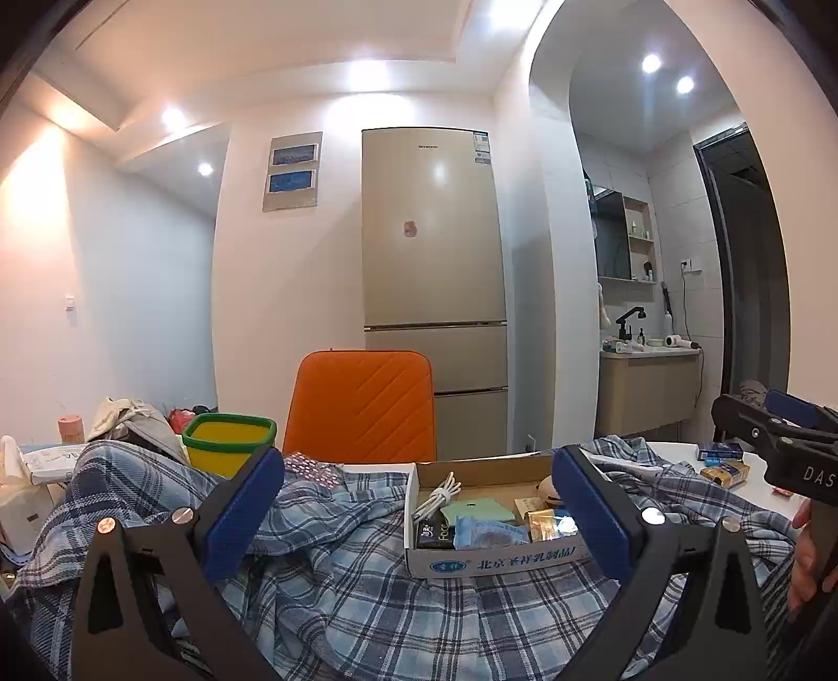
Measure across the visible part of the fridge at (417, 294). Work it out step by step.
Real span ≈ 51.7 cm
Edge pixels: (364, 296), (504, 291)
Span in pixels = sqrt((504 - 364)^2 + (296 - 291)^2) = 140 px
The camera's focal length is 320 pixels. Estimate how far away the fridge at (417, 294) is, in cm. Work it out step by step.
Distance from the camera = focal length * real span / span in pixels = 320 * 51.7 / 140 = 118.2 cm
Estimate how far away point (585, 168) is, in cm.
167.4
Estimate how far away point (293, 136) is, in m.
1.50
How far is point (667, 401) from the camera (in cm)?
135.8
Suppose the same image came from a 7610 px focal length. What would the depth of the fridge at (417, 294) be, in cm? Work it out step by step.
Distance from the camera = focal length * real span / span in pixels = 7610 * 51.7 / 140 = 2810.3 cm
